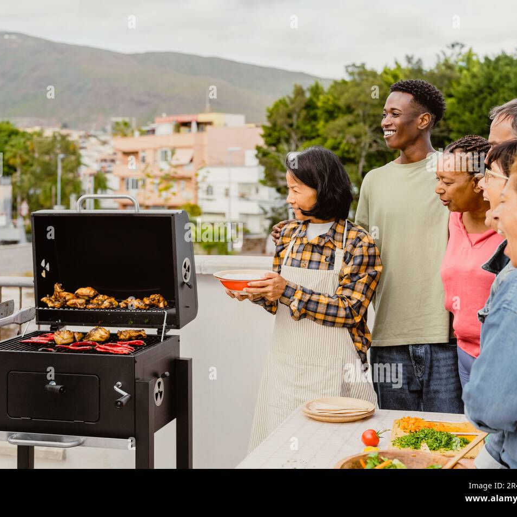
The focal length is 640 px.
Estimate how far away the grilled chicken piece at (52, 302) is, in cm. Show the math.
Opposite edges: (40, 300), (64, 305)
Real span: about 10.9 cm
Apparent span = sqrt((64 - 40)^2 + (305 - 300)^2) = 25 px
Depth = focal length * real span / apparent span = 640 * 10.9 / 25 = 279.0 cm
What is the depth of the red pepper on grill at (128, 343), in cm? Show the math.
Opposite edges: (116, 343), (145, 343)
Real span: about 11.8 cm
Apparent span = 145 - 116 = 29 px
Depth = focal length * real span / apparent span = 640 * 11.8 / 29 = 260.4 cm
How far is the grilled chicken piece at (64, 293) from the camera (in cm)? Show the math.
Opposite edges: (54, 285), (72, 298)
Real span: about 10.1 cm
Apparent span = sqrt((72 - 54)^2 + (298 - 285)^2) = 22 px
Depth = focal length * real span / apparent span = 640 * 10.1 / 22 = 293.8 cm
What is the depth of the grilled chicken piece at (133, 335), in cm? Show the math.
Opposite edges: (117, 336), (146, 333)
Real span: about 12.8 cm
Apparent span = sqrt((146 - 117)^2 + (336 - 333)^2) = 29 px
Depth = focal length * real span / apparent span = 640 * 12.8 / 29 = 282.5 cm
